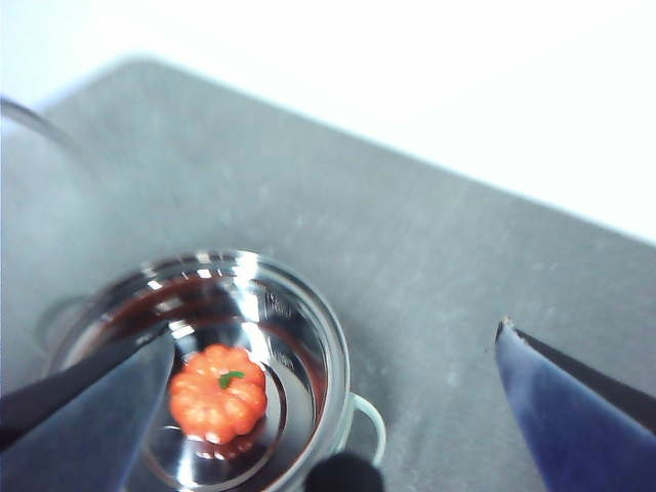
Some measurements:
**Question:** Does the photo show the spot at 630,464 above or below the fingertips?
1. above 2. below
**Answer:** 2

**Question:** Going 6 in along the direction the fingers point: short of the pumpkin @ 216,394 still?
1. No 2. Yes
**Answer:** 2

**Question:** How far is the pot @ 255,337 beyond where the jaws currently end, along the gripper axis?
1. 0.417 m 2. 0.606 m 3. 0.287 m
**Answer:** 3

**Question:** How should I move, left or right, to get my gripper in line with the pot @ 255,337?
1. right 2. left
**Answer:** 2

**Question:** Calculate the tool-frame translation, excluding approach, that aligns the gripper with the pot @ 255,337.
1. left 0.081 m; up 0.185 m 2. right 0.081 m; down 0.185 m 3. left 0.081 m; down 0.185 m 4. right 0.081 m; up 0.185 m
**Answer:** 3

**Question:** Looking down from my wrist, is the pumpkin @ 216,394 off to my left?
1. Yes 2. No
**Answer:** 1

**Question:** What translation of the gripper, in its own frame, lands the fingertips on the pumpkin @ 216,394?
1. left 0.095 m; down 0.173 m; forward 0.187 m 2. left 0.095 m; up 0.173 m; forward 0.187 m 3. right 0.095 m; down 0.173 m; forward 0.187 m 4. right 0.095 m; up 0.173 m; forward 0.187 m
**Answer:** 1

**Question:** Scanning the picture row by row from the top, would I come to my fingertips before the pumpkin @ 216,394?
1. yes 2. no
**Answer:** 1

